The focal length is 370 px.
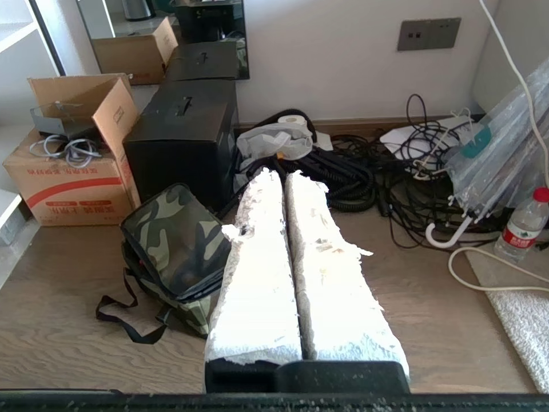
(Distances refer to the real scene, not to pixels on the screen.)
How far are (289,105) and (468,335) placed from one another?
2.886 feet

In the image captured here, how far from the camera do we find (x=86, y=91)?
1041 millimetres

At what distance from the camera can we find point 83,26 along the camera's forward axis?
1100 mm

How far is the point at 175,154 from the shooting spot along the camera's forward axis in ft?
3.127

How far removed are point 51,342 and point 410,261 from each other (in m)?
0.861

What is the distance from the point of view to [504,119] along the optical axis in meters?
0.807

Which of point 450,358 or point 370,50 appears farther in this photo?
point 370,50

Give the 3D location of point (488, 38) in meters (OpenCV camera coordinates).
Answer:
(0.648, -0.509, 1.164)

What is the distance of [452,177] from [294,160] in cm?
44.7

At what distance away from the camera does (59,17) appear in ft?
3.596

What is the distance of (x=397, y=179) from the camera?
3.801 ft

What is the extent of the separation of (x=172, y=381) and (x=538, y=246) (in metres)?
0.924

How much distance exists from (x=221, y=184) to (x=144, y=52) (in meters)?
0.629

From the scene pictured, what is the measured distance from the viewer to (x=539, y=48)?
0.966 meters

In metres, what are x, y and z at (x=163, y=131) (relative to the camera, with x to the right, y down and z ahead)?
(-0.292, -0.194, 0.955)

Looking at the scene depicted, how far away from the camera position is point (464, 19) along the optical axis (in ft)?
3.710

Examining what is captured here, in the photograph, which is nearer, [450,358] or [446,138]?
[450,358]

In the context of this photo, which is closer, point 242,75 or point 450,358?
point 450,358

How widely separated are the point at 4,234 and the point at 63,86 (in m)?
0.454

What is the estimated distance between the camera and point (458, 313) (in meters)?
0.826

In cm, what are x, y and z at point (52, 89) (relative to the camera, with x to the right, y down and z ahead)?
(-64.6, -33.9, 103.4)
